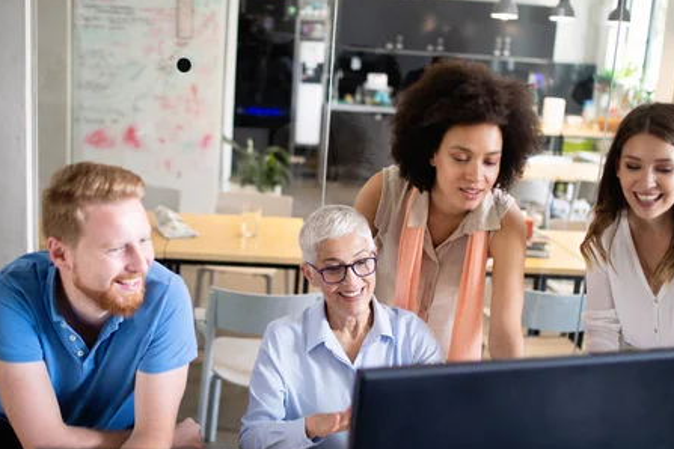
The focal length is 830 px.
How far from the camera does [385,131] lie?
151 inches

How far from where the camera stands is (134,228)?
1.69m

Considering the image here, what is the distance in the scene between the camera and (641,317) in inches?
81.2

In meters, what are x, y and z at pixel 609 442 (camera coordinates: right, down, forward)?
(0.34, 0.27, 1.03)

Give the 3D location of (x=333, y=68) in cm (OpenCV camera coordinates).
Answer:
(-1, -70, 374)

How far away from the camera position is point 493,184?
2098 millimetres

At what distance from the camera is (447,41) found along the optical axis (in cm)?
371

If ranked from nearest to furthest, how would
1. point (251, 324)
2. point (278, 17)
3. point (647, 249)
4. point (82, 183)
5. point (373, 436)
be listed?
1. point (373, 436)
2. point (82, 183)
3. point (647, 249)
4. point (251, 324)
5. point (278, 17)

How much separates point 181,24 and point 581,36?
1795 millimetres

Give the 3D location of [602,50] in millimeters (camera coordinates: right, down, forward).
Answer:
(1213, -796, 3821)

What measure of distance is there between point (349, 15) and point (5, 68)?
147 centimetres

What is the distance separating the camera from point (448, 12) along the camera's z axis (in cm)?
362

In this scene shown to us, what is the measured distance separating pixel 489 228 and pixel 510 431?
1156mm

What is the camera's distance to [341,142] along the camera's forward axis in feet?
12.7

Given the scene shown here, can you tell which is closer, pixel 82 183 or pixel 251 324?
pixel 82 183

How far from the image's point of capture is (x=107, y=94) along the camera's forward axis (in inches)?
142

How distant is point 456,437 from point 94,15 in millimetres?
3030

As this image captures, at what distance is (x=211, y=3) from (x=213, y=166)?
72 cm

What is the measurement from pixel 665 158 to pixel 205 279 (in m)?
2.61

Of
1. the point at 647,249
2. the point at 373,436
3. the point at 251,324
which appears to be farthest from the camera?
the point at 251,324

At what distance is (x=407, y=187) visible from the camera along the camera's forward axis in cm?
225

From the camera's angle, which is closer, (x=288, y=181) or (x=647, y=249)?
(x=647, y=249)

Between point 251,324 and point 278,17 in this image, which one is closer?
point 251,324
